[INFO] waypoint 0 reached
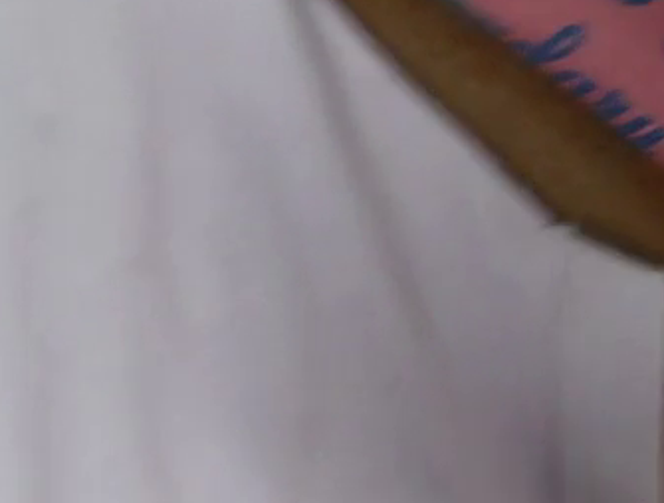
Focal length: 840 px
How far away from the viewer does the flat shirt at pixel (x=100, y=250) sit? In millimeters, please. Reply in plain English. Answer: The estimated depth of the flat shirt at pixel (x=100, y=250) from the camera is 192 millimeters.
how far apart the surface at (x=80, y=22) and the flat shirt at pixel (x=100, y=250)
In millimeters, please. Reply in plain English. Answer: The distance from the surface at (x=80, y=22) to the flat shirt at pixel (x=100, y=250) is 61 millimeters.
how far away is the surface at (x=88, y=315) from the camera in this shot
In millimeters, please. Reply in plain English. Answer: The surface at (x=88, y=315) sits 189 millimeters from the camera.
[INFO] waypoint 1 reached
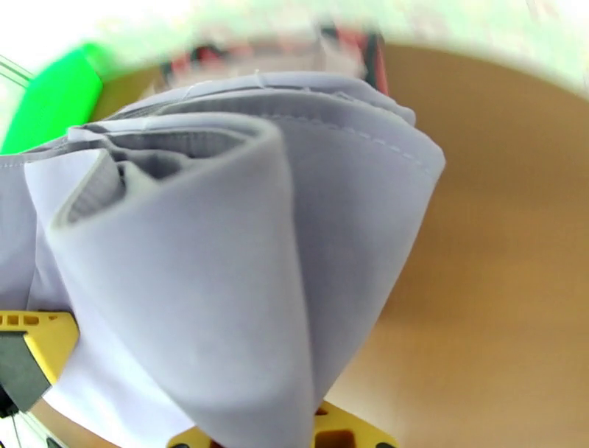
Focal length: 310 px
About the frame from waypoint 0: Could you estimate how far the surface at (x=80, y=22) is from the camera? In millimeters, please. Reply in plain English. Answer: The scene depth at the surface at (x=80, y=22) is 205 millimeters.
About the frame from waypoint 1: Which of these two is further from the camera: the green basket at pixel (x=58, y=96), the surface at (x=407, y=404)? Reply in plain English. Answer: Given the green basket at pixel (x=58, y=96) and the surface at (x=407, y=404), the farther one from the lens is the green basket at pixel (x=58, y=96).
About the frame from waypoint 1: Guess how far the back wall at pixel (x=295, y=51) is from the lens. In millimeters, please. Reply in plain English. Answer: The image puts the back wall at pixel (x=295, y=51) at a depth of 304 millimeters.
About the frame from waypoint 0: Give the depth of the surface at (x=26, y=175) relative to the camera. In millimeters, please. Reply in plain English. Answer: In camera coordinates, the surface at (x=26, y=175) has a depth of 196 millimeters.
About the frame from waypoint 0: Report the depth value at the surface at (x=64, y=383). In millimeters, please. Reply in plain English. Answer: In camera coordinates, the surface at (x=64, y=383) has a depth of 186 millimeters.
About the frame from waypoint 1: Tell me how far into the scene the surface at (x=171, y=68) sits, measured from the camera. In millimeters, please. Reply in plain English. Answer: Judging by eye, the surface at (x=171, y=68) is 360 millimeters from the camera.
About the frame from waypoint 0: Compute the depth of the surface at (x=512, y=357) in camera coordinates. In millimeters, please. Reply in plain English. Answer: Along the camera's viewing axis, the surface at (x=512, y=357) is 187 millimeters out.
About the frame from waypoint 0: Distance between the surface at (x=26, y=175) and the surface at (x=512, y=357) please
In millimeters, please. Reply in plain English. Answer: distance from the surface at (x=26, y=175) to the surface at (x=512, y=357) is roughly 124 millimeters
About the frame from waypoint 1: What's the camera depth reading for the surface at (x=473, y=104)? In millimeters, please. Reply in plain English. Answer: The distance between the lens and the surface at (x=473, y=104) is 279 millimeters.
